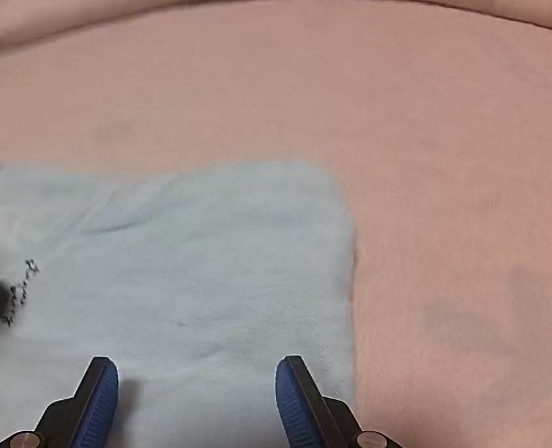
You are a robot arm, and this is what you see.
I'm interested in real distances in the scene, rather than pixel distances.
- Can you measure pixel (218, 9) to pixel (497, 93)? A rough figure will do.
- 0.33 m
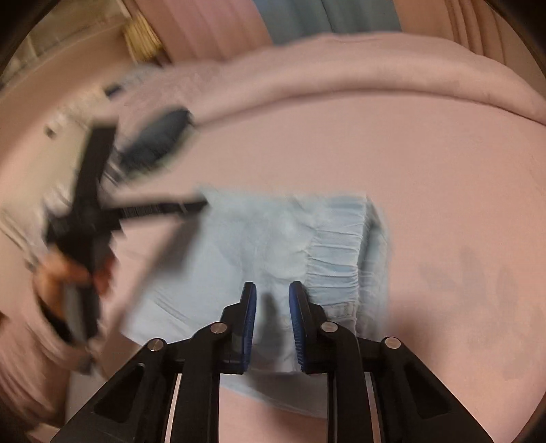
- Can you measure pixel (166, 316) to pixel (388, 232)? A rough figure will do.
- 0.23 m
